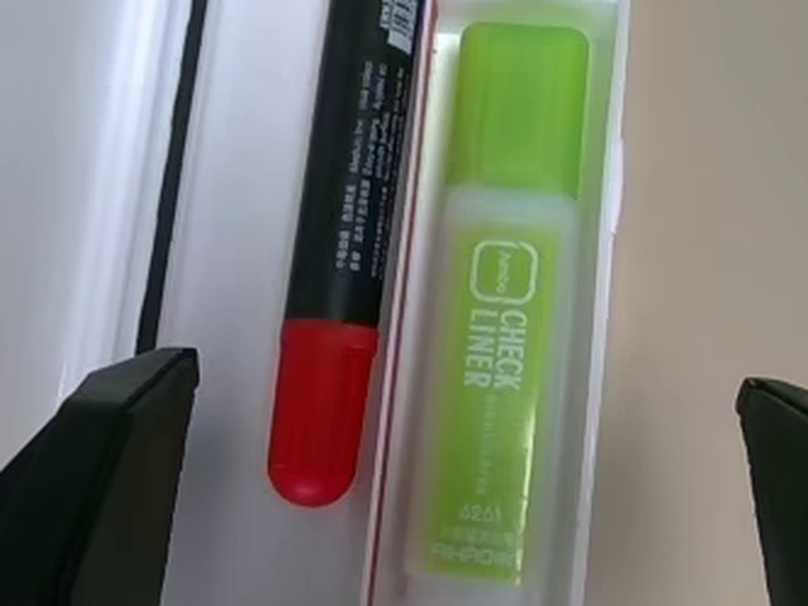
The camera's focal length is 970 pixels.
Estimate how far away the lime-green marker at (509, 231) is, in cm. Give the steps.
Physical size: about 10.3 cm
Edge pixels: (477, 581), (529, 28)
Size in pixels = sqrt((529 - 477)^2 + (581 - 28)^2) = 555 px
Distance from the camera = focal length * physical size / size in pixels = 970 * 10.3 / 555 = 18.0 cm
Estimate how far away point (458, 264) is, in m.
0.175
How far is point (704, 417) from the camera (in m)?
0.181
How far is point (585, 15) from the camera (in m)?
0.185
